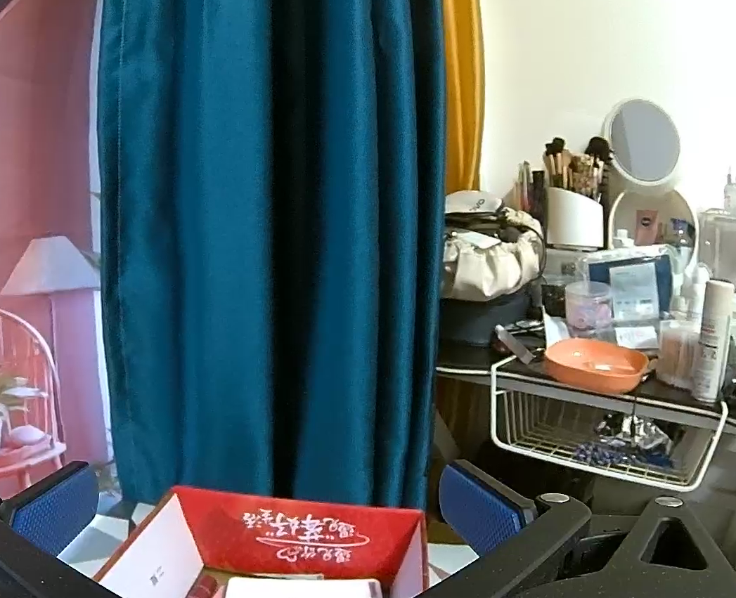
> Estimate how far from the lens the spot at pixel (36, 432) is.
A. 37.9 inches
B. 23.1 inches
A. 37.9 inches
> The orange bowl at (596, 362) closer than 60 inches to the lens?
A. Yes
B. No
A. Yes
> Which one's nearer, the spot at pixel (516, 9) or the box at (315, 535)?
A. the spot at pixel (516, 9)
B. the box at (315, 535)
B. the box at (315, 535)
> Who's closer to the camera, the red tube at (202, 588) or the spot at pixel (48, 462)?
A. the red tube at (202, 588)
B. the spot at pixel (48, 462)
A. the red tube at (202, 588)
> how far is the box at (315, 535) from the red tube at (202, 588) in real life
A. 3.6 inches
B. 5.9 inches
B. 5.9 inches
